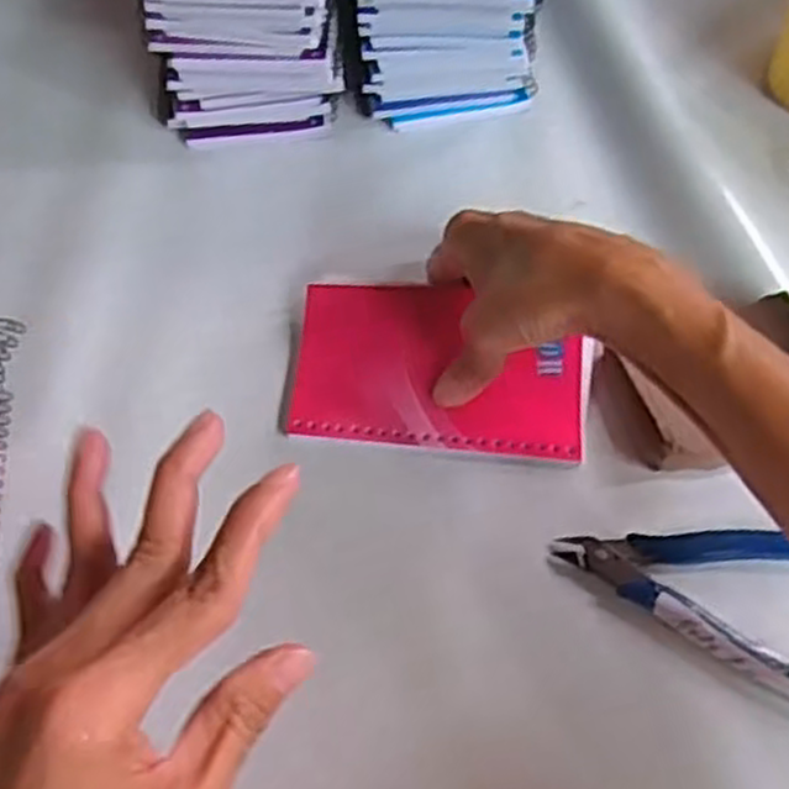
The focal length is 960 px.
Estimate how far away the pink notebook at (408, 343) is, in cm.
44.4
